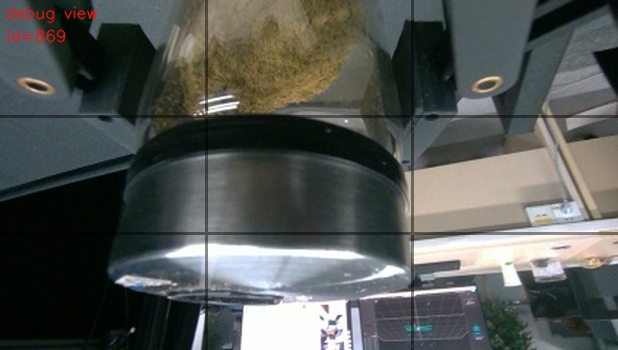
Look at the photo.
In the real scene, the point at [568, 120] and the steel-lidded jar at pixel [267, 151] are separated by 225.6 cm, point to point.
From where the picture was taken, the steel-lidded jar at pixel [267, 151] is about 5.4 cm away.
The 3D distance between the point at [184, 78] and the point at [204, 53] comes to 0.6 cm.
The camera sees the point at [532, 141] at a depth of 152.3 cm.
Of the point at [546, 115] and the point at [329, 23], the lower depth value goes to the point at [329, 23].
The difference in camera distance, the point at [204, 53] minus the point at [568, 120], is -169.0 cm.
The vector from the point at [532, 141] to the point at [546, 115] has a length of 13.6 cm.
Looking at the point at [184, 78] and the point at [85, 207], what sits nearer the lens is the point at [184, 78].
